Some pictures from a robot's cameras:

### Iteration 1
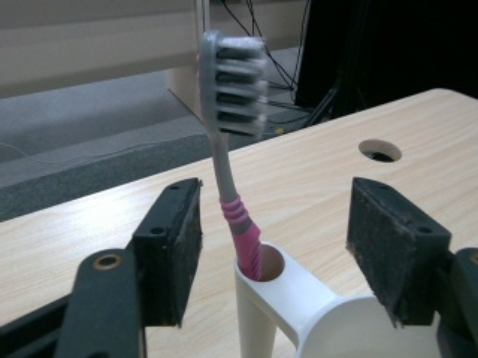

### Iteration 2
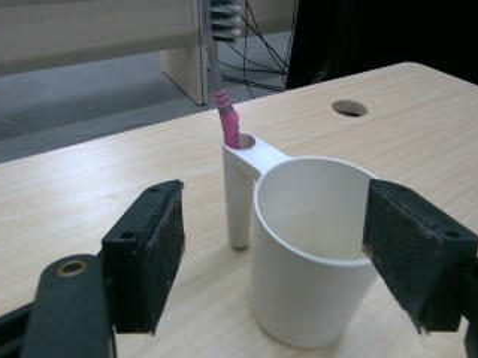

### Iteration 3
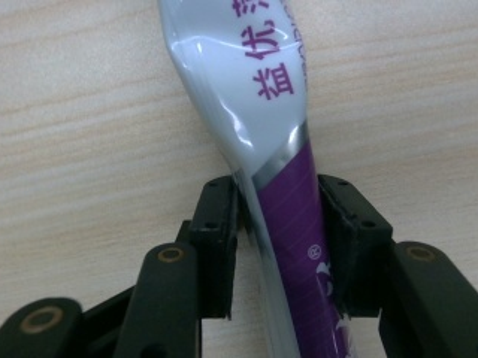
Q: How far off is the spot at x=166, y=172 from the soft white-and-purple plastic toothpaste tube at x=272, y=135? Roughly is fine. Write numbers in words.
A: Five centimetres
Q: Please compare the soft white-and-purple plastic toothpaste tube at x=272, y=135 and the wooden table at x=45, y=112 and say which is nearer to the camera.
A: The soft white-and-purple plastic toothpaste tube
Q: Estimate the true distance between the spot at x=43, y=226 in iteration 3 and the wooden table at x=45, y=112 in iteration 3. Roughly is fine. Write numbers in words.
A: Four centimetres
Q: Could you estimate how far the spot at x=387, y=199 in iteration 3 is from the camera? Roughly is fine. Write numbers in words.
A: Eleven centimetres
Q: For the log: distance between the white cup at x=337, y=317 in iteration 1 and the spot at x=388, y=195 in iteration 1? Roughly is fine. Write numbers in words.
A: Five centimetres
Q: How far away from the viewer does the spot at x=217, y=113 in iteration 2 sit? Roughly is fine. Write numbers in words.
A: Forty-three centimetres
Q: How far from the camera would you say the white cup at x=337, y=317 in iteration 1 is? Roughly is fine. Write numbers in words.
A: Twelve centimetres
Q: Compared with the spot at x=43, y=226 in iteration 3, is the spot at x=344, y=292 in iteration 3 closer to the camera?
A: Yes
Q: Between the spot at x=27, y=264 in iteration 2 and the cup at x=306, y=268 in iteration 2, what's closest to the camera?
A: The cup at x=306, y=268 in iteration 2
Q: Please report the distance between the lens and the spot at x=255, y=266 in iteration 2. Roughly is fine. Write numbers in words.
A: Eighteen centimetres
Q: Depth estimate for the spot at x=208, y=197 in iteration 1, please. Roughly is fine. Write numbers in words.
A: Thirty-one centimetres
